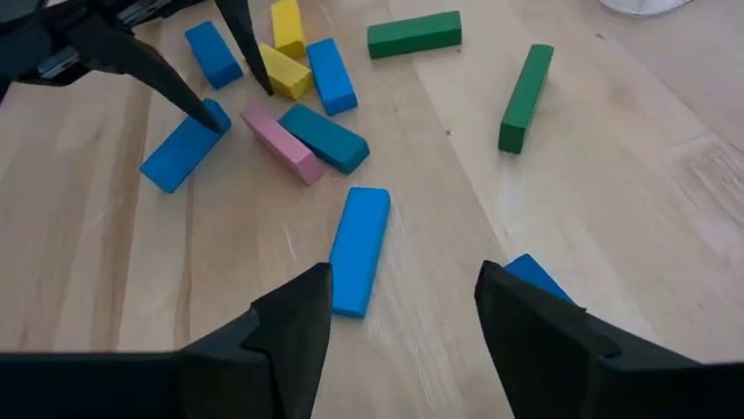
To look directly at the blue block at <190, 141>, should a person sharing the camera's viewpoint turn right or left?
left
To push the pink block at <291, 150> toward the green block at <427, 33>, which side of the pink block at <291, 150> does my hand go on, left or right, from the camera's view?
left
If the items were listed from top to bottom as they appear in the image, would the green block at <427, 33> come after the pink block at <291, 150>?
no
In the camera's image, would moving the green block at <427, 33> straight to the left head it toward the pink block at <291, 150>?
yes
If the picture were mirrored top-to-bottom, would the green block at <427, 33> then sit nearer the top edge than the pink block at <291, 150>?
no
